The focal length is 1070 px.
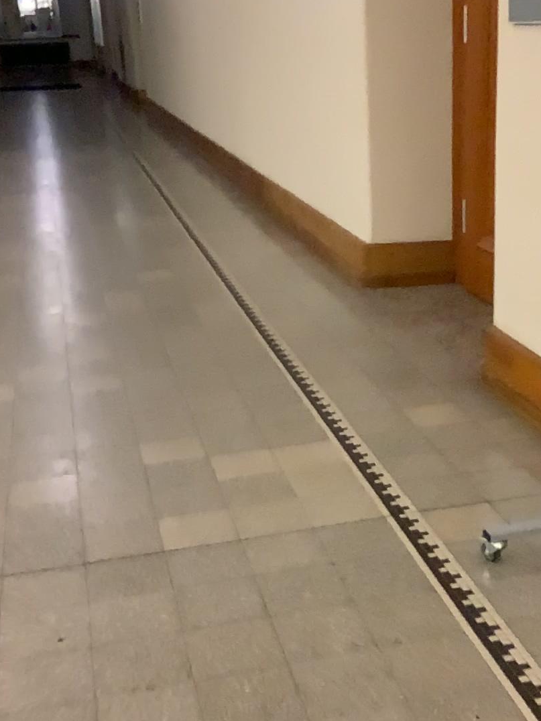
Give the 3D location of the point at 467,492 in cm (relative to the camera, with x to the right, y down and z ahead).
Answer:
(55, 37, 298)

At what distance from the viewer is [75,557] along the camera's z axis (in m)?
2.74

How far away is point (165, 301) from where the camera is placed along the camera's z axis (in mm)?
5003

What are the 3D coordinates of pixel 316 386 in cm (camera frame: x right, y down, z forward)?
(17, 10, 389)

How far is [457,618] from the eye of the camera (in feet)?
7.73

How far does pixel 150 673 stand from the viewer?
7.33 ft

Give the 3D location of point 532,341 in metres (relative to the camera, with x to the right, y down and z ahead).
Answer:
(0.89, -0.07, 3.60)

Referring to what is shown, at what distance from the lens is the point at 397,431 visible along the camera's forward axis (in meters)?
3.44

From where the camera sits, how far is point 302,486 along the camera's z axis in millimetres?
3081

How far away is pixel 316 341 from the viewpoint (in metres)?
4.40

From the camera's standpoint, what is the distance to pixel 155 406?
3.76 metres

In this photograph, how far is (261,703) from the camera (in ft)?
6.93
